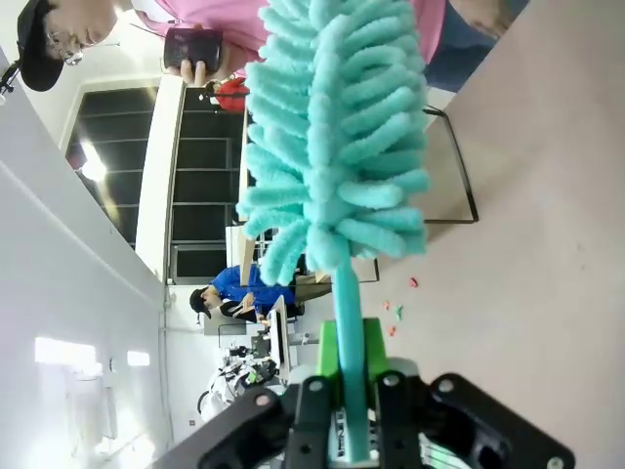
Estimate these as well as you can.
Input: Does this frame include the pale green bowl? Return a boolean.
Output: false
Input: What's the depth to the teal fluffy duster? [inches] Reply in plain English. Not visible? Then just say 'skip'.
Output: Relative to the camera, the teal fluffy duster sits at a depth of 4.5 in.
